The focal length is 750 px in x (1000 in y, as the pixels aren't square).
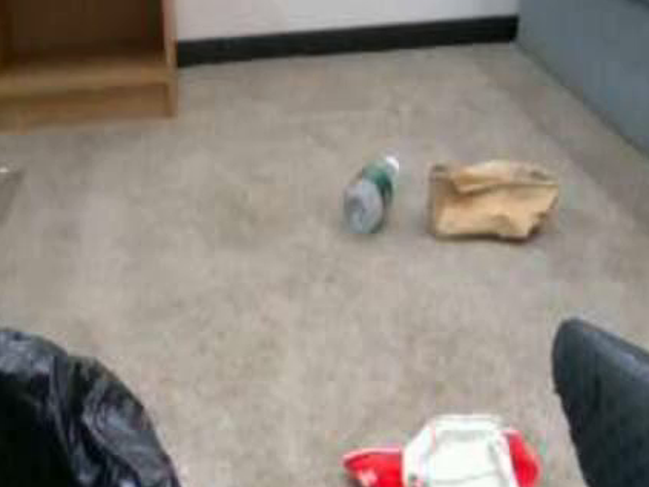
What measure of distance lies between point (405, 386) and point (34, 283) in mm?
515

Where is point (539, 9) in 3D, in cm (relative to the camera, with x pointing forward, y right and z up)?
(176.7, 45.9, 37.6)

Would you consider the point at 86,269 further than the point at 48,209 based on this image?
No

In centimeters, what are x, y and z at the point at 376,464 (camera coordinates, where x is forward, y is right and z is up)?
(69.0, 4.7, -15.2)

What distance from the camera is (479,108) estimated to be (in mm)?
1560

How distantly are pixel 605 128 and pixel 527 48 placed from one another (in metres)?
0.422

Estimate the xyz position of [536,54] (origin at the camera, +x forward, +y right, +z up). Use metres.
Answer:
(1.808, 0.465, 0.311)

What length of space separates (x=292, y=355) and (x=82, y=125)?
81.1 centimetres

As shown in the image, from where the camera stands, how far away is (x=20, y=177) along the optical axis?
1285 mm

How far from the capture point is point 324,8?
1846 mm

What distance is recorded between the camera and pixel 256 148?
4.585 feet

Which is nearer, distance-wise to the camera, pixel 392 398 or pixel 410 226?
pixel 392 398

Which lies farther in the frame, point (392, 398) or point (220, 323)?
point (220, 323)

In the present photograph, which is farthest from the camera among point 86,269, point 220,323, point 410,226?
point 410,226

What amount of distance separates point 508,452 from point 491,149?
0.766 metres

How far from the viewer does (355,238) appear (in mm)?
1108

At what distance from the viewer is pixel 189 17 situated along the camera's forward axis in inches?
70.65

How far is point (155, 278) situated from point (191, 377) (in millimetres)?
203

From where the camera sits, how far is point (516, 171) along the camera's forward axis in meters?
1.129

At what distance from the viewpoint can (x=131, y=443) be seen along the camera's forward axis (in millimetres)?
283

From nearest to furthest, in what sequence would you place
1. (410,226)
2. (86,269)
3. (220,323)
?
(220,323) → (86,269) → (410,226)

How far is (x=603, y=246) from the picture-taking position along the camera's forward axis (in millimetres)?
1099

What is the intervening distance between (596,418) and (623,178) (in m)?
1.237
